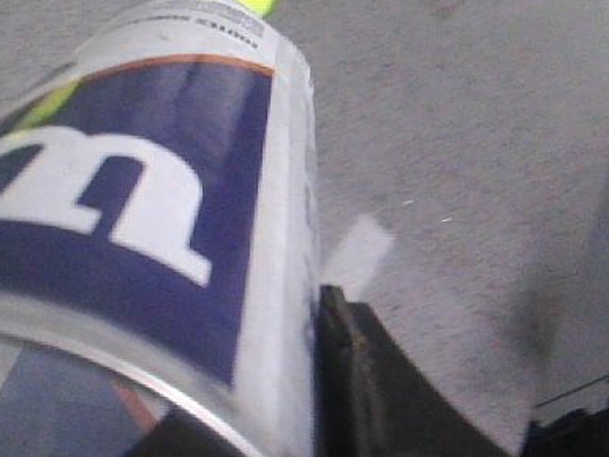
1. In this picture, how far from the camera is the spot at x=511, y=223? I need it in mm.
577 mm
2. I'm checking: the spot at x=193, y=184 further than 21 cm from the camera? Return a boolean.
false
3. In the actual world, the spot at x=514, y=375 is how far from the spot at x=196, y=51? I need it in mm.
410 mm
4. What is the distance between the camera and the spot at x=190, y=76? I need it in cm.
13.3 cm
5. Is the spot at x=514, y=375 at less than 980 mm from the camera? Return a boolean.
true
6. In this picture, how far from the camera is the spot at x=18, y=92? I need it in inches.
16.0 in
